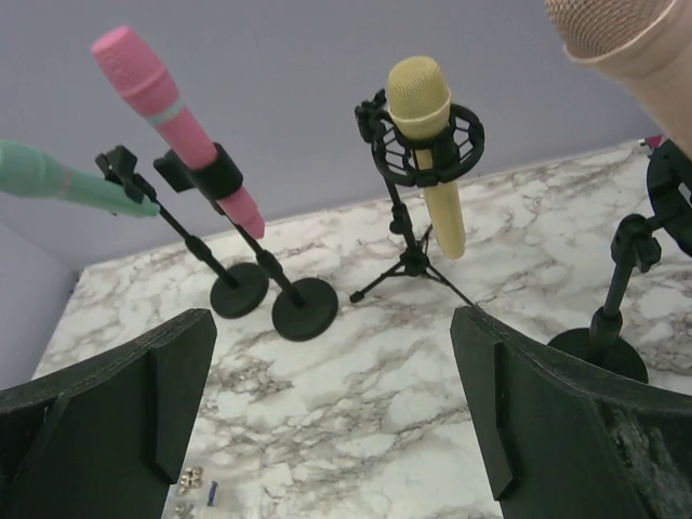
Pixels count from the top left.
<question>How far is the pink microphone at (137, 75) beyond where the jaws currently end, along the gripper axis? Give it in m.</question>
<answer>0.245 m.</answer>
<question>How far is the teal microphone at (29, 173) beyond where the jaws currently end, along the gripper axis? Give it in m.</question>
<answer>0.205 m.</answer>
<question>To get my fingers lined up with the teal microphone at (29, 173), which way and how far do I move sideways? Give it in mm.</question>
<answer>261 mm left, roughly.</answer>
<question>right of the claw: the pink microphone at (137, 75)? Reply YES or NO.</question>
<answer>NO.</answer>
